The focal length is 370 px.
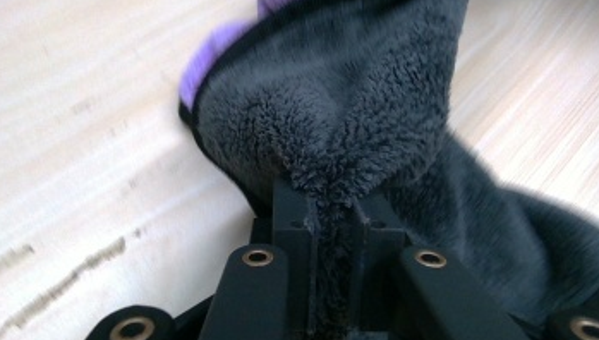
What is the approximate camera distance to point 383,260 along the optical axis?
77mm

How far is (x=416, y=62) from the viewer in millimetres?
111

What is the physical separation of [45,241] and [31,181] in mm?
33

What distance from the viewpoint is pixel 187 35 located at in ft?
0.741

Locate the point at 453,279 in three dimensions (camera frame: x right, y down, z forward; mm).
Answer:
(27, 19, 65)

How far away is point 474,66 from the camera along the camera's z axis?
0.746 feet

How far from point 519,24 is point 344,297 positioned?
24.8 centimetres

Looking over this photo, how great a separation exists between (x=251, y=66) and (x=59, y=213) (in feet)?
0.354

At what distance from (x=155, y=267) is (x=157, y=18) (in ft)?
0.530

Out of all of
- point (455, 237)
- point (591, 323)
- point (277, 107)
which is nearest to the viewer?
point (591, 323)

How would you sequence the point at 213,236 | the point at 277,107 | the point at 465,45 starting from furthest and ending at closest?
the point at 465,45 > the point at 213,236 > the point at 277,107

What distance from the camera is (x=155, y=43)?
0.219 m

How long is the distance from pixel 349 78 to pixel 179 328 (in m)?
0.094

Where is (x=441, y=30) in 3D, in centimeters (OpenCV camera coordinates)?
(4.4, -4.3, 11.6)

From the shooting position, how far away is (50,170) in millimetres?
169

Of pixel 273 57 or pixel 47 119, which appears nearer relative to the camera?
pixel 273 57

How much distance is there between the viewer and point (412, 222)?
0.126 meters

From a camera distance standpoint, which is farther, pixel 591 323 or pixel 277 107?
pixel 277 107

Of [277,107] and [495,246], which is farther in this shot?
[495,246]

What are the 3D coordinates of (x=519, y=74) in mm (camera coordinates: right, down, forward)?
(131, -57, 226)

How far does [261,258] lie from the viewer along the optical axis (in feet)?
0.236

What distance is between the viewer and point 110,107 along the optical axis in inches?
7.55

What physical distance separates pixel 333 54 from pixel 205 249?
0.094 m
